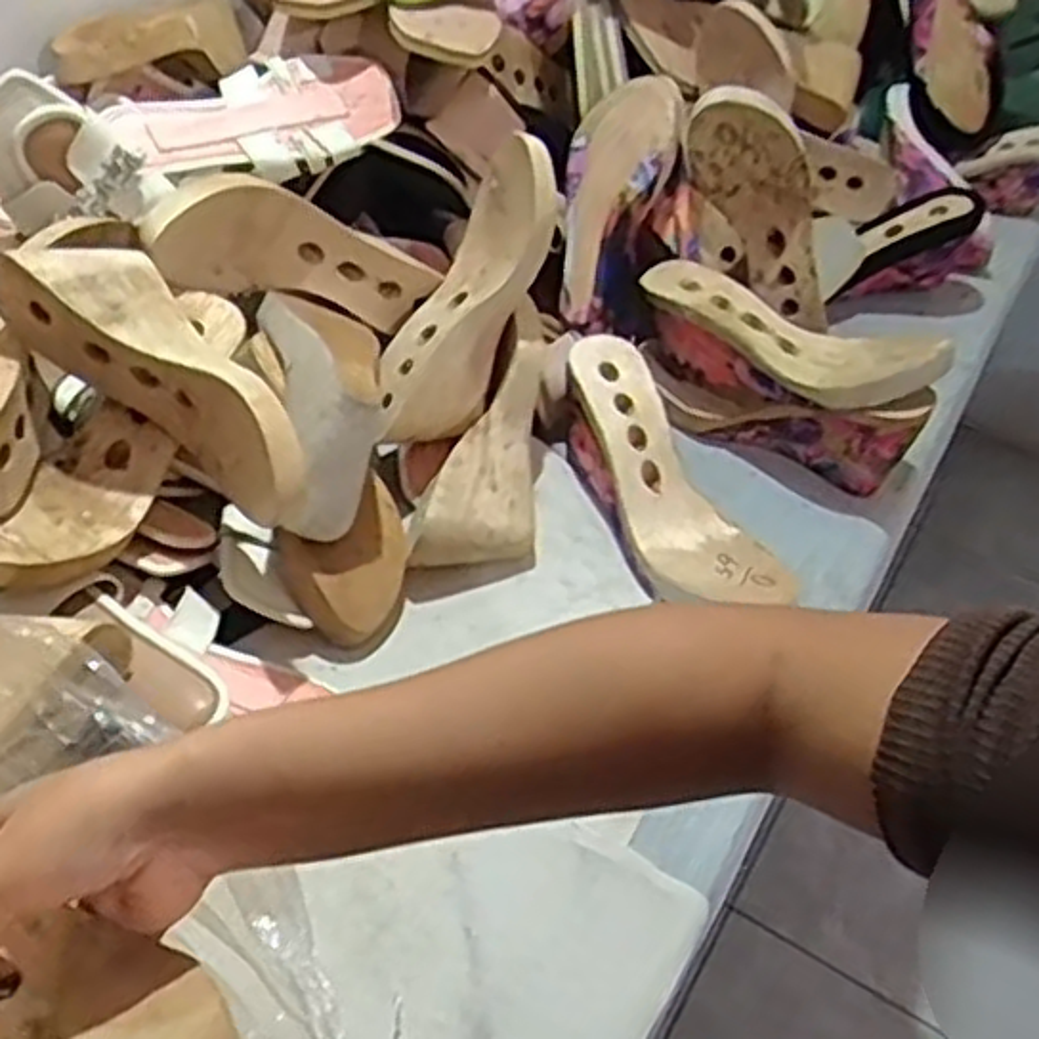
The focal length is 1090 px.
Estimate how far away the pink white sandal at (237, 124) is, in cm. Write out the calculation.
Endpoints: (123, 147), (391, 80)
True size: about 20.8 cm
Size in the image = sqrt((391 - 123)^2 + (147 - 80)^2) = 276 px
Distance from the camera = focal length * true size / size in the image = 1090 * 20.8 / 276 = 82.1 cm
